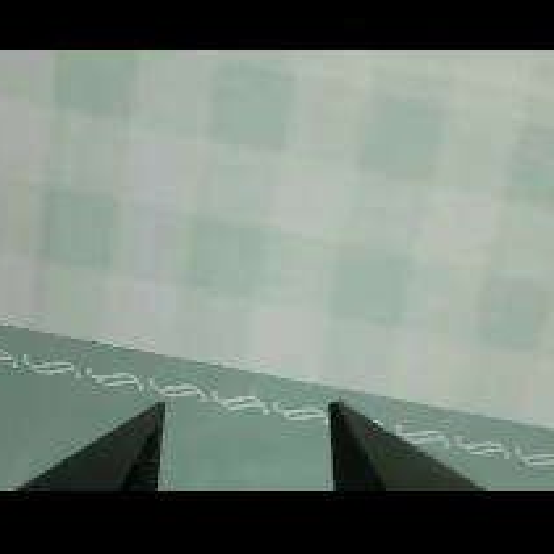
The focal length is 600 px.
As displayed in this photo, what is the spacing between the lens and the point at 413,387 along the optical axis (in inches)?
13.68

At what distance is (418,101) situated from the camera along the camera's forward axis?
1.074ft

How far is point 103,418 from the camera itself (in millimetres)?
335

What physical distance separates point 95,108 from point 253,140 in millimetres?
83

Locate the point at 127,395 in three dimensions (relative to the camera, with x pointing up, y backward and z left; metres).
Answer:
(-0.067, -0.334, 0.085)

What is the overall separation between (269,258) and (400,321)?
82mm

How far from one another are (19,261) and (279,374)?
156mm

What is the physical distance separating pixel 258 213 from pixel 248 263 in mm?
28

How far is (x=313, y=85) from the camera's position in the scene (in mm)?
322

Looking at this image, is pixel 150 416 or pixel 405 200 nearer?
pixel 150 416

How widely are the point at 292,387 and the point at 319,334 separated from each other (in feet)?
0.110

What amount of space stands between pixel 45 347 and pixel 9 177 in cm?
9.4

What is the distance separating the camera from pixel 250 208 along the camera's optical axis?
12.88 inches

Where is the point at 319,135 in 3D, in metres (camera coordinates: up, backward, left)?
(0.075, -0.325, -0.022)

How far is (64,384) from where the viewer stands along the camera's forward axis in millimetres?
332

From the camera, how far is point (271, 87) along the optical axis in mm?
319

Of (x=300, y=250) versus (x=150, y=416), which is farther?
(x=300, y=250)

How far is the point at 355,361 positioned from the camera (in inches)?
13.46

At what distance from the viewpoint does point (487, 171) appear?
1.102 feet

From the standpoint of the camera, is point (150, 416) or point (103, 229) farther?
point (103, 229)

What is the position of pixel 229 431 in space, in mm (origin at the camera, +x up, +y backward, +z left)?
(-89, -341, 27)
